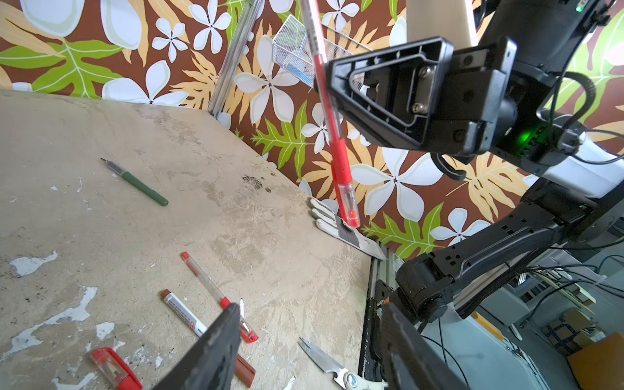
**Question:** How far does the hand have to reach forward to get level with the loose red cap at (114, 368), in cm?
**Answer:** 4.4 cm

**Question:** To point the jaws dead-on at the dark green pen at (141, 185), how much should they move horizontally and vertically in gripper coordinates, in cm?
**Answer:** left: 27.2 cm / down: 6.1 cm

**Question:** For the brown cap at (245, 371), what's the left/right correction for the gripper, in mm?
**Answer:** left: 72 mm

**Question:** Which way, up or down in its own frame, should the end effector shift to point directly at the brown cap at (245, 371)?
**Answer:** down

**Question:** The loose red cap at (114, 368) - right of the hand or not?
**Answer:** no

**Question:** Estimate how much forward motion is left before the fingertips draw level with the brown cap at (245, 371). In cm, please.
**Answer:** 6.9 cm

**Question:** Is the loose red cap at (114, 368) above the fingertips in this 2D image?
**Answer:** no

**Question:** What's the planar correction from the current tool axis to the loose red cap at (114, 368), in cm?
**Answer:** left: 17.2 cm / down: 12.7 cm

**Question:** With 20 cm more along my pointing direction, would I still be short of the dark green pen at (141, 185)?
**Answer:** yes

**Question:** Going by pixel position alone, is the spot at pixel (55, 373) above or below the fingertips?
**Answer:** below

